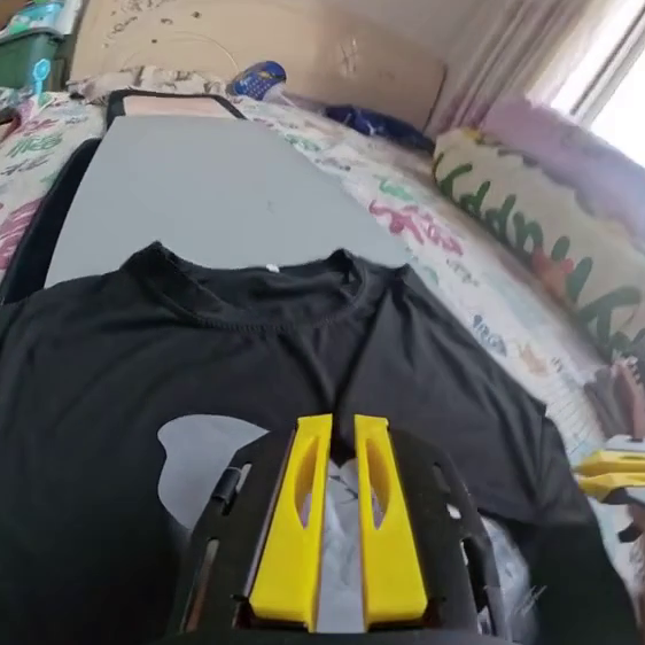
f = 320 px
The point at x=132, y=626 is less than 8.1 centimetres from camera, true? No
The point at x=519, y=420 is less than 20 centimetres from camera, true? No
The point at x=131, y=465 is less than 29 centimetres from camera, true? Yes
